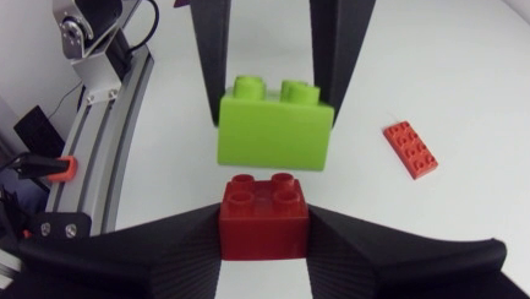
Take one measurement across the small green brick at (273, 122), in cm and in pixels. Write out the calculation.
True size ≈ 3.0 cm
Opposite edges: (219, 119), (330, 126)
Size in pixels = √((330 - 219)² + (126 - 119)²) = 111 px
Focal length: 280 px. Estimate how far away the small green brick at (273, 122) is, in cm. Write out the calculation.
Depth = focal length × true size / size in pixels = 280 × 3.0 / 111 = 7.6 cm
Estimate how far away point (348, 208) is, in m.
0.241
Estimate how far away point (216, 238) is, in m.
0.089
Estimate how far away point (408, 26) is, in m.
0.416
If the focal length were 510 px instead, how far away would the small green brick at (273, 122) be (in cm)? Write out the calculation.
Depth = focal length × true size / size in pixels = 510 × 3.0 / 111 = 13.8 cm
